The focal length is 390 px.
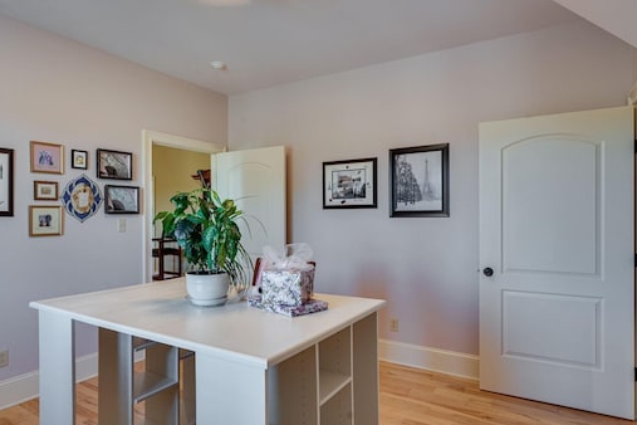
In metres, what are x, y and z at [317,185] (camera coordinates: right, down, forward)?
(-0.02, -0.26, 3.75)

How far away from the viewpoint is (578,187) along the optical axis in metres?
2.63

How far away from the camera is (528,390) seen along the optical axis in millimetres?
2744

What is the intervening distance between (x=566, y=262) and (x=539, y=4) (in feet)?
5.34

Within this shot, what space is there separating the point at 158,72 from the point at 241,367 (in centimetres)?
319

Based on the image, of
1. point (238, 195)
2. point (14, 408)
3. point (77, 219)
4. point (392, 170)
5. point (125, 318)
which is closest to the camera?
point (125, 318)

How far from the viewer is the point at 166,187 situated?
6.96 m

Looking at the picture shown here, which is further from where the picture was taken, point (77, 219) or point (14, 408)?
point (77, 219)

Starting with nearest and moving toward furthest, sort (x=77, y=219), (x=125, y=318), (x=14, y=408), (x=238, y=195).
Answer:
(x=125, y=318) < (x=14, y=408) < (x=77, y=219) < (x=238, y=195)

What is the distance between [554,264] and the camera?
2.69 m

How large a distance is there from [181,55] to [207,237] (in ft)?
7.17

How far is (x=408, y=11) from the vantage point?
8.48ft

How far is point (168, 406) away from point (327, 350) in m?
1.03

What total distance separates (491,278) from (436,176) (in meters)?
0.88

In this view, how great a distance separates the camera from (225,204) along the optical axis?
167 centimetres

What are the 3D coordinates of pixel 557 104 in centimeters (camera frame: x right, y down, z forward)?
(164, -74, 284)

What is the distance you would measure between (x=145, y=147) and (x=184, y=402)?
7.14 ft

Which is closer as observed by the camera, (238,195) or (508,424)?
(508,424)

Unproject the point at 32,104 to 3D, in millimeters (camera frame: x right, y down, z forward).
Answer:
(-2001, -750, 2574)

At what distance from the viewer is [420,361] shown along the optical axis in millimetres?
3250

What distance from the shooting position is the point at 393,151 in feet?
11.0

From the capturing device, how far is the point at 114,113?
3124 millimetres

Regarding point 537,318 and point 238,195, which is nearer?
point 537,318
